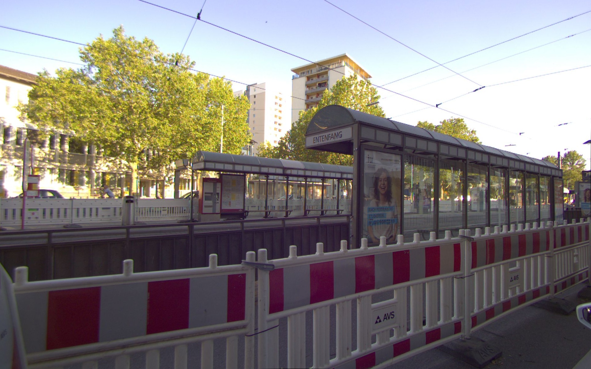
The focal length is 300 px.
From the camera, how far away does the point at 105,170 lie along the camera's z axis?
38362 millimetres

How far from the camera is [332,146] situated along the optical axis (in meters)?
7.47

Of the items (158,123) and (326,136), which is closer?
(326,136)

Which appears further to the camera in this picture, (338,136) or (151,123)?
(151,123)

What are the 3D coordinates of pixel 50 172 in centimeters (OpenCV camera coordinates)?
(-2698, -151, 3313)

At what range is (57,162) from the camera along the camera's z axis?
33.4 meters

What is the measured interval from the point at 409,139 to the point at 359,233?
2.43 m

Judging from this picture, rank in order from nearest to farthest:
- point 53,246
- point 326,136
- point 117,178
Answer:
1. point 326,136
2. point 53,246
3. point 117,178

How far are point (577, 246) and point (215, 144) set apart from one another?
39188 millimetres

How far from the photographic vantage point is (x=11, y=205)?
10471mm

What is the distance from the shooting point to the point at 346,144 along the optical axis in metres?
7.78

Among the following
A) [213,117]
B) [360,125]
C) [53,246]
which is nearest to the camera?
[360,125]

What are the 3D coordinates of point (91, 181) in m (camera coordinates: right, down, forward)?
(-24.79, -0.64, 36.48)

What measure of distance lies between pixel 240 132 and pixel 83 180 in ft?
63.4

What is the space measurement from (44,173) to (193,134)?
54.3 ft

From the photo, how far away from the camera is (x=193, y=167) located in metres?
13.6

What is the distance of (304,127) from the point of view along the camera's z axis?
6.88 metres

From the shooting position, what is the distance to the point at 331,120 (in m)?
6.17

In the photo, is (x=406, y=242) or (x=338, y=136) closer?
(x=338, y=136)

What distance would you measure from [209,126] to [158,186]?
698 inches

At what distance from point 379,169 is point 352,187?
724 mm

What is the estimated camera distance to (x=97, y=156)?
37145 mm

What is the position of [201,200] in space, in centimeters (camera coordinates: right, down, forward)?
(-430, 61, 1349)
